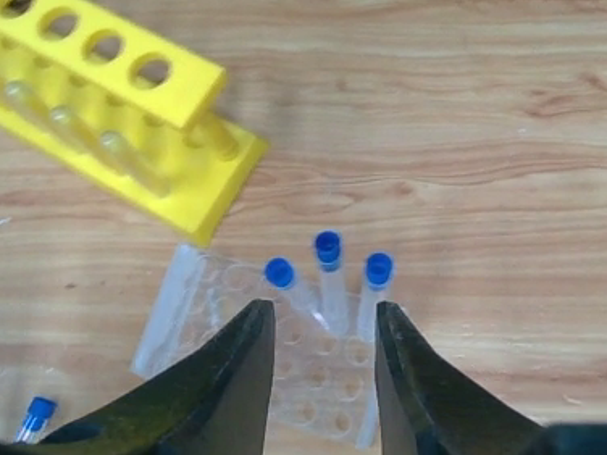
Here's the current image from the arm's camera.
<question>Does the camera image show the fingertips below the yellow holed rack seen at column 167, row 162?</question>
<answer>Yes.</answer>
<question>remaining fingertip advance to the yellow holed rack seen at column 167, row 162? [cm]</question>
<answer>20.7 cm.</answer>
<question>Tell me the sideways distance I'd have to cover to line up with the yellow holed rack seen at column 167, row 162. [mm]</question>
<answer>Left 108 mm.</answer>
